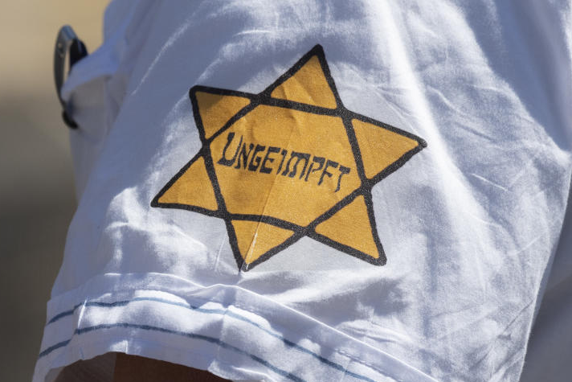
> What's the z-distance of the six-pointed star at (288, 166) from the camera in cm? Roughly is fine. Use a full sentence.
From the viewpoint of this photo, the six-pointed star at (288, 166) is 48 centimeters away.
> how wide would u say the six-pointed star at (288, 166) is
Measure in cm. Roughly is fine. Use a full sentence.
To grasp the six-pointed star at (288, 166), the gripper must open about 9 centimeters.
